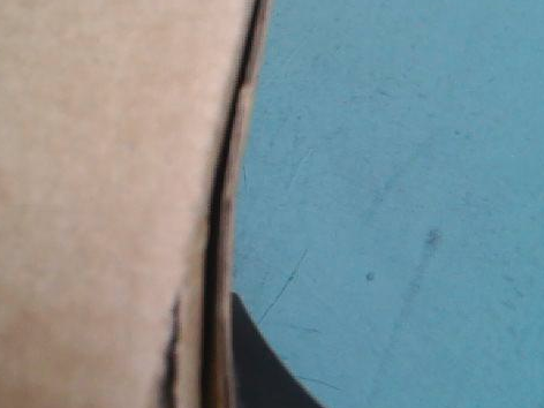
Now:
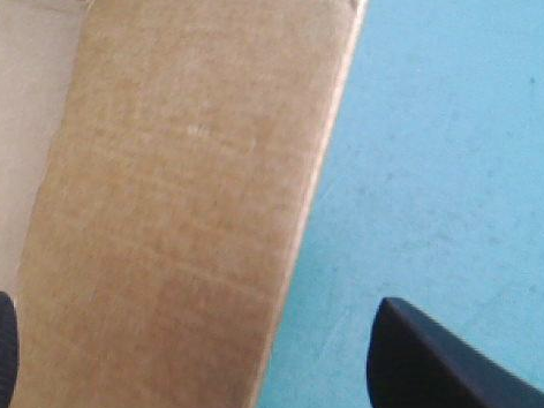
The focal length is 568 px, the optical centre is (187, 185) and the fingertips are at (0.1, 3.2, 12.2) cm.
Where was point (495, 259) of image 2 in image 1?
[424, 110]
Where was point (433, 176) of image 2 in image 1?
[370, 48]
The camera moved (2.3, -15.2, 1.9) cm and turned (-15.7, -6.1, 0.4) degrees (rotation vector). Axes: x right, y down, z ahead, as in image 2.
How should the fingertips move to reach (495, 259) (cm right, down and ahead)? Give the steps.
Match in image 1: (424, 110)
Lens distortion: small
Without the rotation = (424, 110) rotated by (15.7, 6.1, -0.4) degrees = (521, -70)
Disparity in y = -70 - 259 = -329 px
Pixels from centre = -70 - 185 = -255 px
Depth = (focal length · move down - pixels from centre · move ahead) / disparity = (568 · (-15.2) - (-255) · 1.9) / (-329) = (-8633.6 - (-484.5)) / (-329) = -8149.1 / (-329) = 24.8 cm
Right of the camera ≈ 13.3 cm
Down from the camera ≈ 3.2 cm
Offset = (right, down, depth) - fingertips = (13.3, 3.2, 24.8) - (0.1, 3.2, 12.2) = (13.2, 0.0, 12.6) cm
If I closed now, would that point be between the fingertips? no
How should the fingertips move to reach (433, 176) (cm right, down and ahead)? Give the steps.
Match in image 1: (370, 48)
Lens distortion: small
Without the rotation = (370, 48) rotated by (15.7, 6.1, -0.4) degrees = (465, -146)
Disparity in y = -146 - 176 = -322 px
Pixels from centre = -146 - 185 = -331 px
Depth = (focal length · move down - pixels from centre · move ahead) / disparity = (568 · (-15.2) - (-331) · 1.9) / (-322) = (-8633.6 - (-628.9)) / (-322) = -8004.7 / (-322) = 24.9 cm
Right of the camera = (x - centre x) · depth / focal length = (433 - 187) · 24.9 / 568 = 10.8 cm
Down from the camera = (y - centre y) · depth / focal length = (176 - 185) · 24.9 / 568 = -0.4 cm
Offset = (right, down, depth) - fingertips = (10.8, -0.4, 24.9) - (0.1, 3.2, 12.2) = (10.7, -3.6, 12.7) cm
If I closed now, would that point be between the fingertips? no
